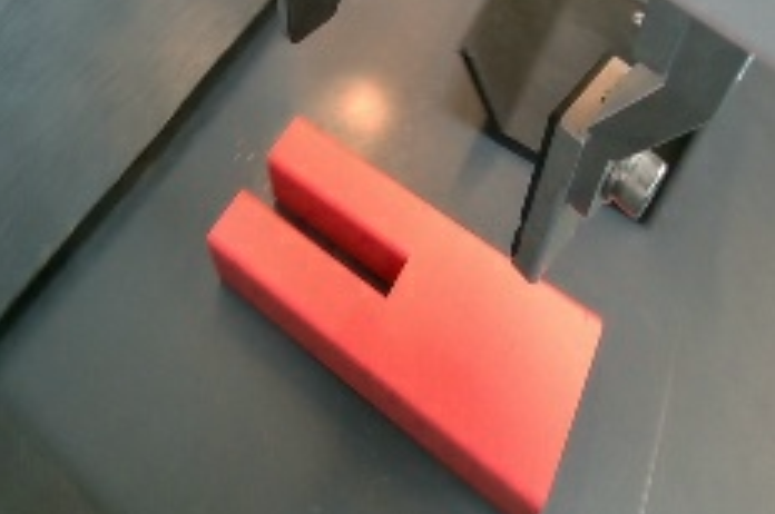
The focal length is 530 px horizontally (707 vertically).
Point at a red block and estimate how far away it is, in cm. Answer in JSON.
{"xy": [486, 365], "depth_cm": 19.4}
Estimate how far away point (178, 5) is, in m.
0.273
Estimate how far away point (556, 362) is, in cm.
19.5
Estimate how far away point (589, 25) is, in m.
0.304
